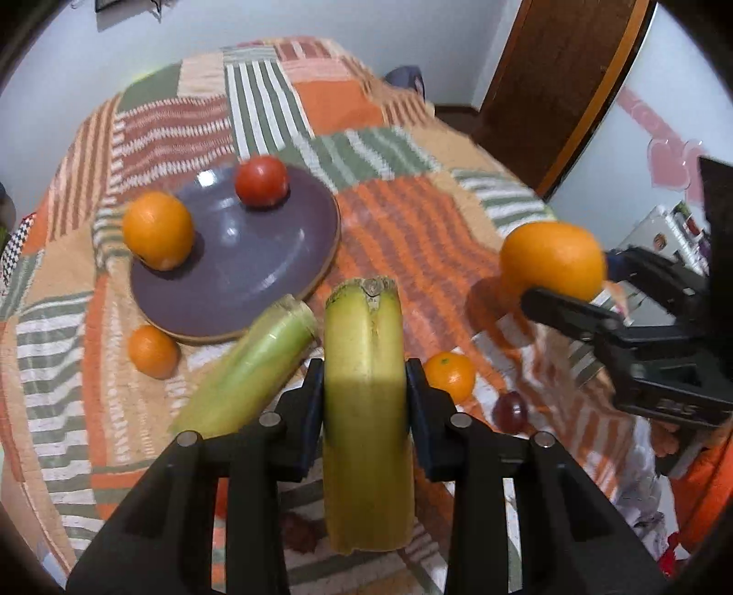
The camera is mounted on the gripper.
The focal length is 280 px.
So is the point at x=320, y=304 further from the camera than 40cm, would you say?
No
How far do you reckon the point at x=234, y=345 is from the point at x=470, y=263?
18.5cm
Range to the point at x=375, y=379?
9.5cm
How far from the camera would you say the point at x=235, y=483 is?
5.0cm
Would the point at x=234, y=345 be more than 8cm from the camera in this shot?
Yes
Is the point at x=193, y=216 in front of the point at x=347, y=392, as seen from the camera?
No
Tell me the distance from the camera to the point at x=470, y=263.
22.2cm
